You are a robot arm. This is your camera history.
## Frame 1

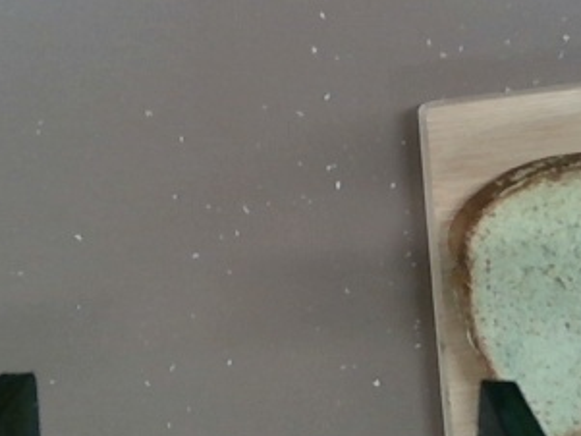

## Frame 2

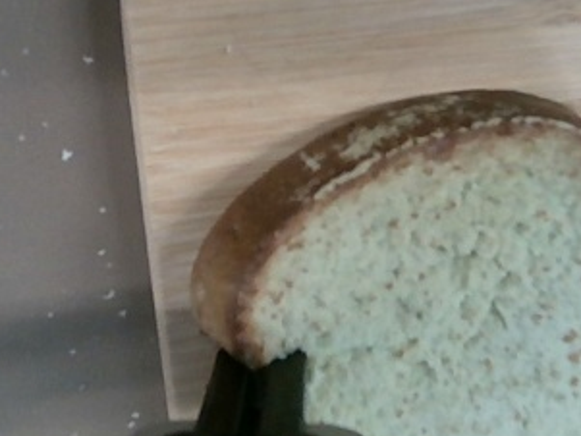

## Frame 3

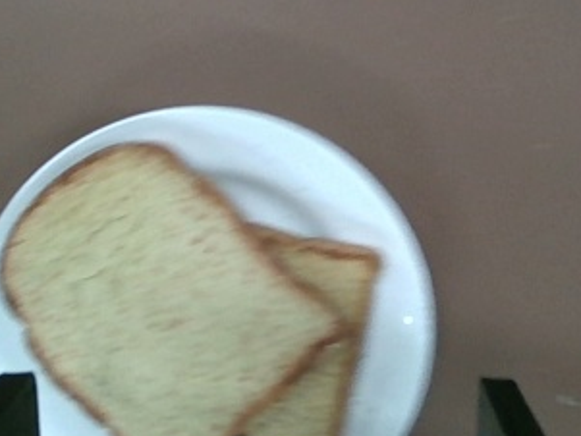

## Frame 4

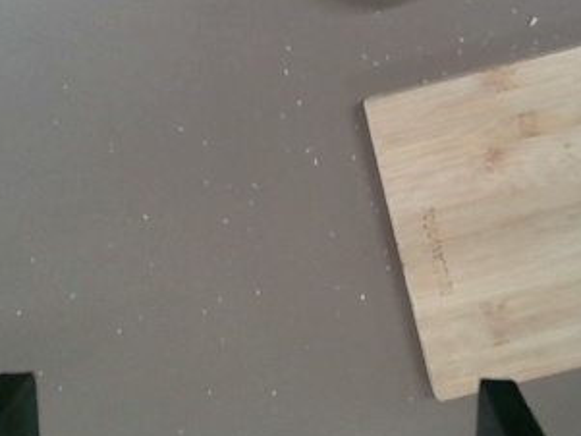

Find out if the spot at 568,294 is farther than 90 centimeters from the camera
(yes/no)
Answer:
No
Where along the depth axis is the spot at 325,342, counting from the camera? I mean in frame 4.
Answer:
Approx. 58.4 centimeters
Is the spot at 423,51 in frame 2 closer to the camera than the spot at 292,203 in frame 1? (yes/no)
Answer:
Yes
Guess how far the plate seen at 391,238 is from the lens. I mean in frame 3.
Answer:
Approx. 37.2 centimeters
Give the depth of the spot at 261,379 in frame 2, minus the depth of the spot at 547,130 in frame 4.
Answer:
-36.6 centimeters
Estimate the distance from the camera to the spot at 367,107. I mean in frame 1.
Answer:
Approx. 36.6 centimeters
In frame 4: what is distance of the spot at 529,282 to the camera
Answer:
Approx. 55.4 centimeters
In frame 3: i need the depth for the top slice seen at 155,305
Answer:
Approx. 35.0 centimeters
